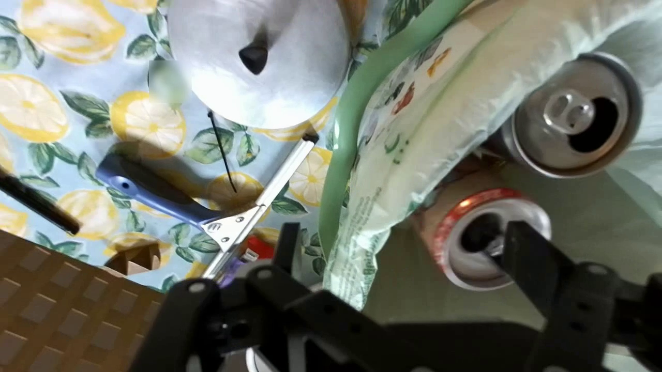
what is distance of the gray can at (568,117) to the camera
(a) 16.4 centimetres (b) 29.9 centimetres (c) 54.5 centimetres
(a) 16.4 centimetres
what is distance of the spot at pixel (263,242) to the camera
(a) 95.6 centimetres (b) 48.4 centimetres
(b) 48.4 centimetres
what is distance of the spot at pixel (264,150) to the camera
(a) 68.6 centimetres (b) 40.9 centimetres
(b) 40.9 centimetres
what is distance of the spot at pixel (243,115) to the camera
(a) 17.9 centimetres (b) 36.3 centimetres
(b) 36.3 centimetres
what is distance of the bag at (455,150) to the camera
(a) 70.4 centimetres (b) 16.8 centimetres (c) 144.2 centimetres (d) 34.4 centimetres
(b) 16.8 centimetres
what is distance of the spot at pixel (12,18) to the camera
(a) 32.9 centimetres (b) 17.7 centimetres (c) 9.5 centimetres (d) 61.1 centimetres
(a) 32.9 centimetres
